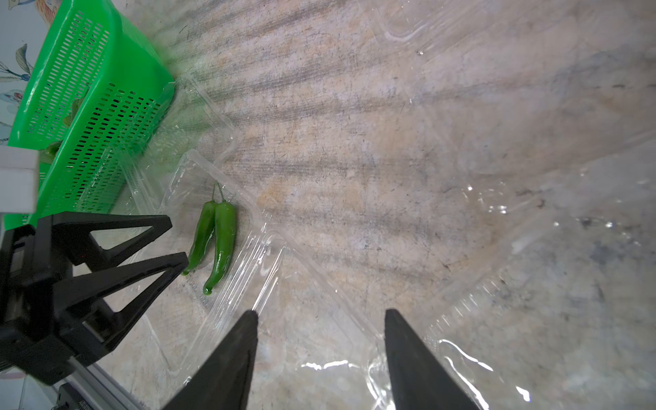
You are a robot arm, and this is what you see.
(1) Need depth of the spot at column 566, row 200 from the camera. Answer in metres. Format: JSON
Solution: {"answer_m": 0.144}
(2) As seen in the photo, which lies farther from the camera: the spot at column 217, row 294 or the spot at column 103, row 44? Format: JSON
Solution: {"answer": "spot at column 103, row 44"}
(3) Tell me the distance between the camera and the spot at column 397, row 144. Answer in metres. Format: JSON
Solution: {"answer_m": 0.197}
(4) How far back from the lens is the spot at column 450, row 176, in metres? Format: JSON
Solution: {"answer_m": 0.176}
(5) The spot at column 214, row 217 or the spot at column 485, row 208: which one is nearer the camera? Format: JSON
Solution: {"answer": "spot at column 485, row 208"}
